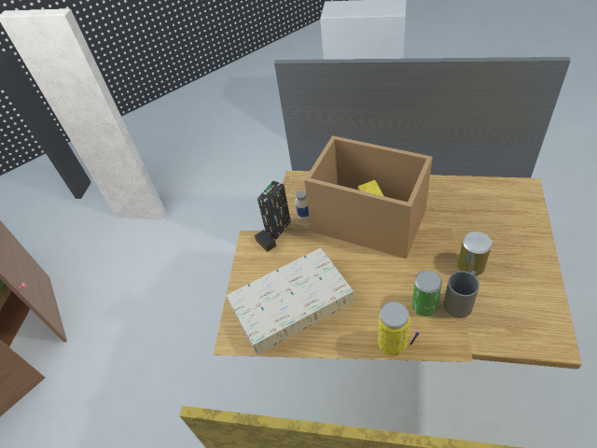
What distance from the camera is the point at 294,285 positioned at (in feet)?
4.292

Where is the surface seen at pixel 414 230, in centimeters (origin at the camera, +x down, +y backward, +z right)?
(1.7, -139.1, 33.3)

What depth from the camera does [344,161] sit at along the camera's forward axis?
1482 mm

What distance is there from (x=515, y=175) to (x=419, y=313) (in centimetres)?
73.3

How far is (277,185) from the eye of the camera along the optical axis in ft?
4.629

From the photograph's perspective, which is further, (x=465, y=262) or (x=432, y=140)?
(x=432, y=140)

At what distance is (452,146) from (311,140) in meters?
0.485

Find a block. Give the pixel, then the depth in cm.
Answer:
[265,241], 146.1 cm

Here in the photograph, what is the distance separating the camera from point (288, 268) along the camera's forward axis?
1.347 metres

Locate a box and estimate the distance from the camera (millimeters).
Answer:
[290, 300], 1279 millimeters

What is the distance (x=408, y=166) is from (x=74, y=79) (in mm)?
1488

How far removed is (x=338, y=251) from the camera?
4.714 feet

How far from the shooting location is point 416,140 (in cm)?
164.1

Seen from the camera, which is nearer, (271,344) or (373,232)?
(271,344)

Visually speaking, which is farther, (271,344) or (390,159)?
(390,159)

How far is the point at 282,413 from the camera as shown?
6.304 feet

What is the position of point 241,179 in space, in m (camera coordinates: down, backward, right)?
(-0.258, -2.842, -0.334)

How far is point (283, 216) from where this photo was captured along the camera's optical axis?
147.5 cm

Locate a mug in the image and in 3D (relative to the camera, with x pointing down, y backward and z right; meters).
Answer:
(463,287), at (0.164, -1.264, 0.430)

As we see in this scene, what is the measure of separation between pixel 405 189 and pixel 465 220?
0.674 ft

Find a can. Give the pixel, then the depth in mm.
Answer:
(475, 252), 1250 mm
